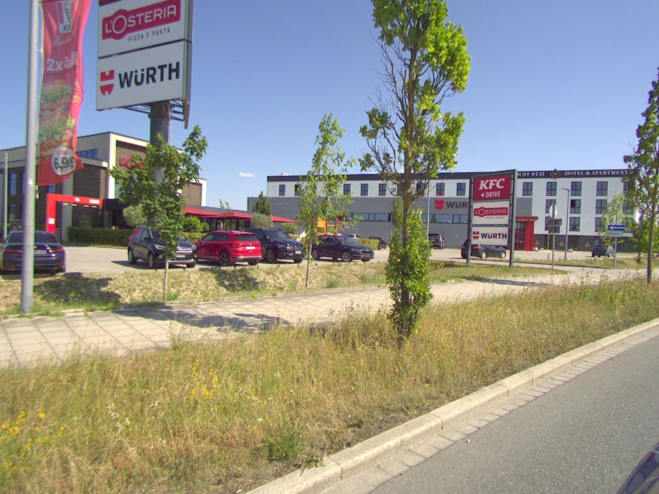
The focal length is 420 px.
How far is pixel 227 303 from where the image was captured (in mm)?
8213

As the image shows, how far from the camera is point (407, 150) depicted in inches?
212

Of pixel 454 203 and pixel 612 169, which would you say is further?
pixel 612 169

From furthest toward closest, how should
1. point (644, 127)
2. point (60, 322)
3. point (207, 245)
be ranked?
point (207, 245) > point (644, 127) > point (60, 322)

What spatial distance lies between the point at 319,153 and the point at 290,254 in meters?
7.59

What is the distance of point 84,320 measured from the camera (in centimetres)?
633

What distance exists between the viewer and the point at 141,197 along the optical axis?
11.9 meters

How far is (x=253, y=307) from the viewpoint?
7.91 m

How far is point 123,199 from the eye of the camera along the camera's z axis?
11400mm

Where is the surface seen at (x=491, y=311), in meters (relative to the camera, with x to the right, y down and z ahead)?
(3.12, 1.19, 8.18)

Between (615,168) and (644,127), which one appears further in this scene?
(615,168)

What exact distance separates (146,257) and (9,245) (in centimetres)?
487

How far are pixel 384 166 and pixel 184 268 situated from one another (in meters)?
14.0

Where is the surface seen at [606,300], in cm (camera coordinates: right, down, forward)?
(617, 115, 949)

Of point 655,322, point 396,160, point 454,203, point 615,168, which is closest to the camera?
point 396,160

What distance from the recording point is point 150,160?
36.7 feet

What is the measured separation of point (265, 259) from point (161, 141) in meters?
13.2

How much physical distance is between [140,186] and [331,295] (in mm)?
6476

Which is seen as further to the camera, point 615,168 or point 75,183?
point 615,168

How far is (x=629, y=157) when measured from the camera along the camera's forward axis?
515 inches

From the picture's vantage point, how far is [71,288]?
13.0 meters

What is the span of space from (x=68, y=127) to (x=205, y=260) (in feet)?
43.5

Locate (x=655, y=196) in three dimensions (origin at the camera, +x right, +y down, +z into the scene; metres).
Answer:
(9.58, -1.43, 12.46)
